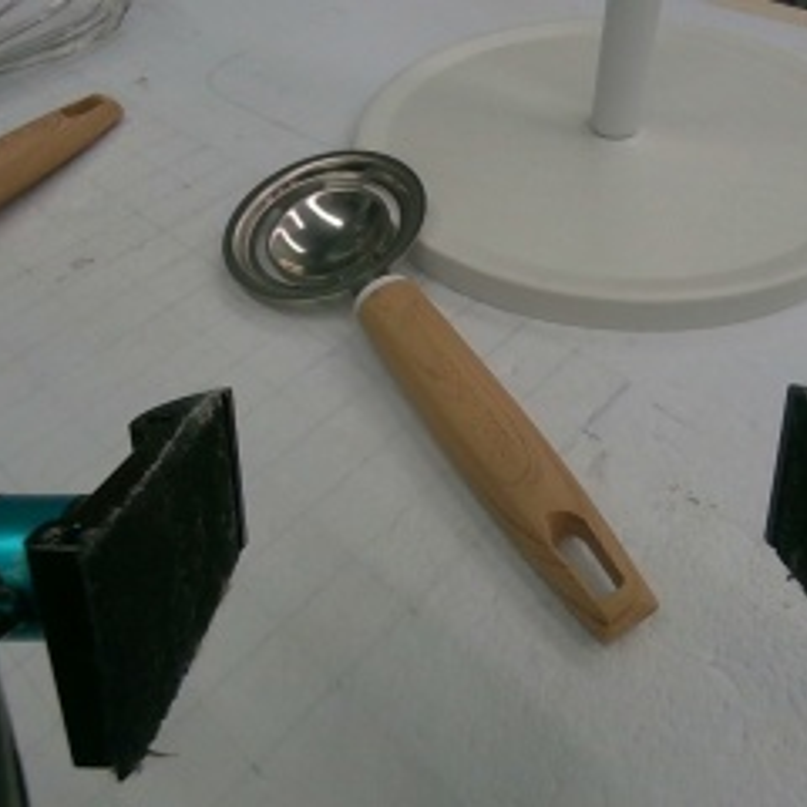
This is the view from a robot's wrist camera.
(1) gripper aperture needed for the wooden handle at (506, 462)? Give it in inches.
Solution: Roughly 0.8 in
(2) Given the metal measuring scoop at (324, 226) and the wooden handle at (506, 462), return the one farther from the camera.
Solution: The metal measuring scoop
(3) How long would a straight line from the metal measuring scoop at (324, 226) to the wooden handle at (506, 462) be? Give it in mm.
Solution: Roughly 120 mm
